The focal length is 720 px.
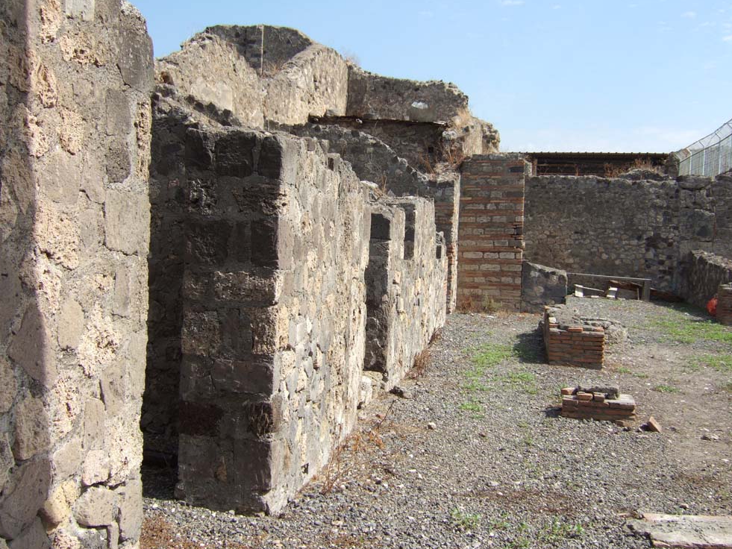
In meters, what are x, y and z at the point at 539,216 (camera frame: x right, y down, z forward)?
(4.75, -1.58, 19.51)

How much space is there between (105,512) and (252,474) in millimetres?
1359

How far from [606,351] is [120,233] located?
817cm

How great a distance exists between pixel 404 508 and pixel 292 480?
0.63 m

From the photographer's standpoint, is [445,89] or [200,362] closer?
[200,362]

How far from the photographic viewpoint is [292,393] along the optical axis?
146 inches

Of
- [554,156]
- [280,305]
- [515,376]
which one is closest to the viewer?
[280,305]

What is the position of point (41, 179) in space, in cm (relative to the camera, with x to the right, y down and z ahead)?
(-81, -24, 179)

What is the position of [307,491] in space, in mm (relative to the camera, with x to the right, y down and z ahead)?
(-318, 1190, 3923)

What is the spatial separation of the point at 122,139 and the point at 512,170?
11.4 metres

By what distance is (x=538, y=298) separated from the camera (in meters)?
12.9

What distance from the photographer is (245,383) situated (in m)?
3.51

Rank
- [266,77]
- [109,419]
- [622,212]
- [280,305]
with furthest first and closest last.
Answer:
[622,212] → [266,77] → [280,305] → [109,419]

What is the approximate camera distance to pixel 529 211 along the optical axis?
19608 millimetres

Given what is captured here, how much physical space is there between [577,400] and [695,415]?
1.17m

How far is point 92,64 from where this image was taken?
6.65ft

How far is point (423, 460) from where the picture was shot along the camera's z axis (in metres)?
4.76

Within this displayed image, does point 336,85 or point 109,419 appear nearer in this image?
point 109,419

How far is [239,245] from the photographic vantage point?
3.47m

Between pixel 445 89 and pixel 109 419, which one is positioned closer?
pixel 109 419

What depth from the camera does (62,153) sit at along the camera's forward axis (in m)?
1.89

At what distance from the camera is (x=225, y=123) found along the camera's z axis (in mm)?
4681

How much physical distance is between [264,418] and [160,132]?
1.65 metres
